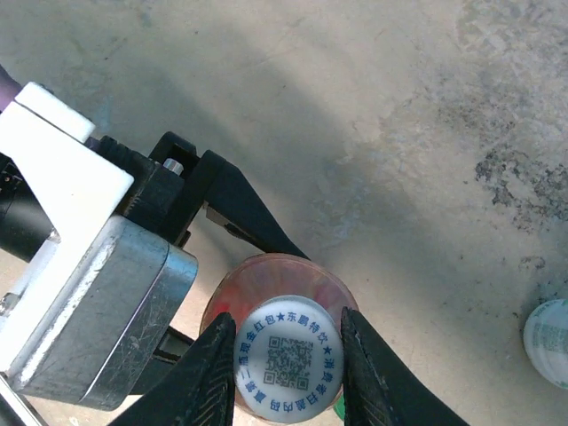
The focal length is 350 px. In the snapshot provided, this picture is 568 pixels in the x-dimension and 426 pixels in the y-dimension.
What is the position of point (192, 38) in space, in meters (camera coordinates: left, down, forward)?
(0.084, -0.157, 0.314)

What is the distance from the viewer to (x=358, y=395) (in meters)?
0.077

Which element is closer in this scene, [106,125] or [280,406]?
[280,406]

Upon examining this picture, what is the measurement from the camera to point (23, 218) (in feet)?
0.446

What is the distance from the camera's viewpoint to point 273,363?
0.088 m

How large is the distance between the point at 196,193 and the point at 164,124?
0.182 m

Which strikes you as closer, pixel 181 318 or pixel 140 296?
pixel 140 296

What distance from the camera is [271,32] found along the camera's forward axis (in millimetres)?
319

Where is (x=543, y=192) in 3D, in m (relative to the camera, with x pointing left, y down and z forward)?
(-0.227, -0.017, 0.302)

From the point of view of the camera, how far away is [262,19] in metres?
0.321

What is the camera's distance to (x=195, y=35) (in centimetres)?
31.4

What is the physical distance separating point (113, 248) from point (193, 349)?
0.042 metres

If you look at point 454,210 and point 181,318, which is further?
point 454,210

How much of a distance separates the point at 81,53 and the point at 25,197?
231 mm

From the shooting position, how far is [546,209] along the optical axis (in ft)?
0.979

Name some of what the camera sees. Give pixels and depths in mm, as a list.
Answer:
- white cap [287, 353]: 89 mm

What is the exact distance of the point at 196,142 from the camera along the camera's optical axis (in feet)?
0.967

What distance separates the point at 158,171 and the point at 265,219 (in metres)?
0.052
